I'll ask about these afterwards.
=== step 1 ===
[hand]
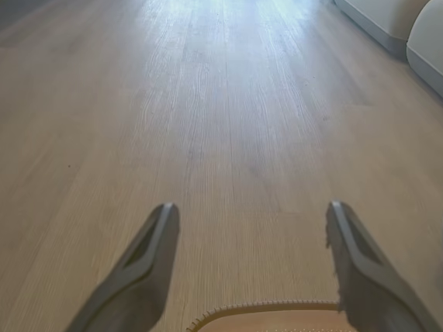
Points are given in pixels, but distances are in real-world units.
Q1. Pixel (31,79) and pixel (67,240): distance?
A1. approx. 77.1 cm

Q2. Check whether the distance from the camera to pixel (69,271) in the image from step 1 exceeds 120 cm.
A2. no

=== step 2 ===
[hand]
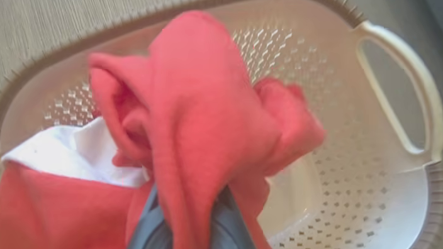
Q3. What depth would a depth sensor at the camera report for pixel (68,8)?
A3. approx. 38.4 cm

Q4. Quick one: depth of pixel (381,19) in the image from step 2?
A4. approx. 44.2 cm

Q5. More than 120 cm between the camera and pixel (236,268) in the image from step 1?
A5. no

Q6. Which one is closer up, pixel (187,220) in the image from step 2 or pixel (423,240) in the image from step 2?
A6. pixel (187,220) in the image from step 2

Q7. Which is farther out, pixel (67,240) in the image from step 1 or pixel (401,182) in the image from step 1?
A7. pixel (401,182) in the image from step 1

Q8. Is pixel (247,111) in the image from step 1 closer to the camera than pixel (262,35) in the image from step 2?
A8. no

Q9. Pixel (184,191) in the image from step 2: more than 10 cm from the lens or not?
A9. no

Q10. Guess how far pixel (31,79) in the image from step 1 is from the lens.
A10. approx. 130.7 cm

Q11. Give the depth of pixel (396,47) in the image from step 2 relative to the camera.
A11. approx. 22.1 cm

